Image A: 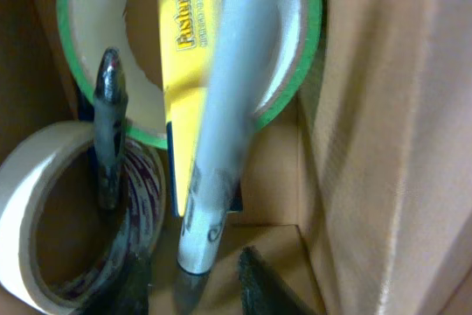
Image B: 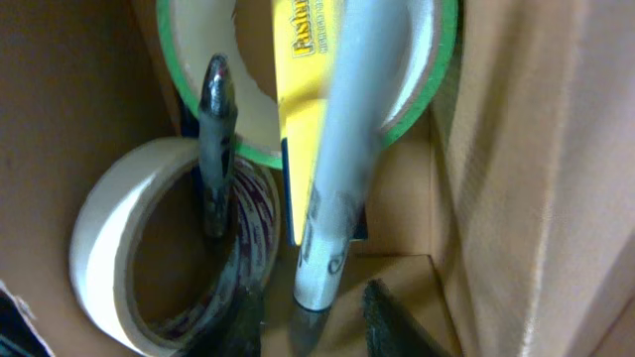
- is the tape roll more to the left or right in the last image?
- left
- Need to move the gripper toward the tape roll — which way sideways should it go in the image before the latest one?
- left
